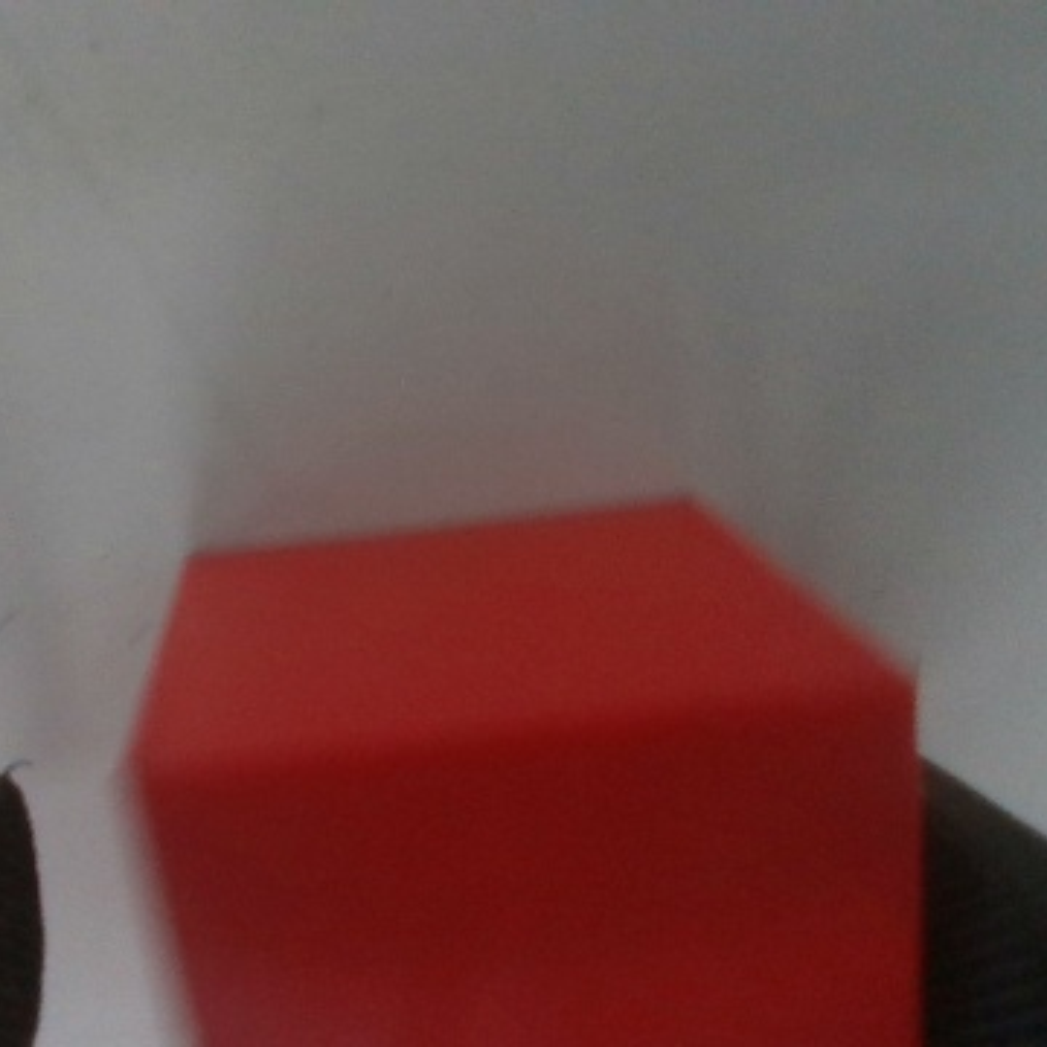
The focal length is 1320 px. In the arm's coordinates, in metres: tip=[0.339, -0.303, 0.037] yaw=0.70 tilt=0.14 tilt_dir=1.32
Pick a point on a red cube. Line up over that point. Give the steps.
Red cube: at (527, 772)
Going straight down, the gripper lands at: (438, 867)
Offset right in the picture ≈ 0.005 m
Offset up in the picture ≈ 0.018 m
Picture right, in the arm's axes = (cos(yaw), sin(yaw)) = (cos(0.70), sin(0.70)) = (0.765, 0.644)
Picture up, in the arm's axes = (-sin(yaw), cos(yaw)) = (-0.644, 0.765)
Move = offset right * picture right + offset up * picture up = 0.005 * (0.765, 0.644) + 0.018 * (-0.644, 0.765) = (-0.008, 0.017) m
New position = tip + move = (0.339, -0.303) + (-0.008, 0.017) = (0.331, -0.286) m
Distance to move = sqrt((-0.008)^2 + 0.017^2) = 0.019 m
Already lined up (within 0.02 m)? 0.019 < 0.02, so yes
